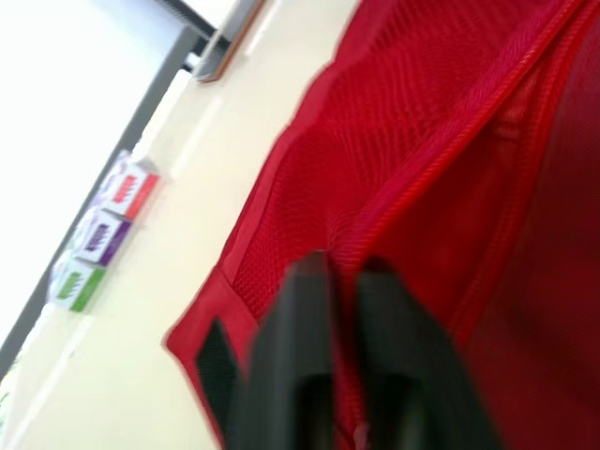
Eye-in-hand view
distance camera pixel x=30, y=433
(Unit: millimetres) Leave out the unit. 364
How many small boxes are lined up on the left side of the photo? There are three small boxes.
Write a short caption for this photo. Gripper over red mesh fabric
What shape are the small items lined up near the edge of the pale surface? Rectangular, like little boxes
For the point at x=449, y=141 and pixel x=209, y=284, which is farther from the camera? pixel x=209, y=284
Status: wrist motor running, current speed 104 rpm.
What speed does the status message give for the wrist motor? The wrist motor speed is 104 rpm.
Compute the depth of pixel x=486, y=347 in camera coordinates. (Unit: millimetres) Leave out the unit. 113
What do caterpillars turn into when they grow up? Butterflies or moths
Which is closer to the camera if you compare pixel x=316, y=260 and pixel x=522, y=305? pixel x=316, y=260
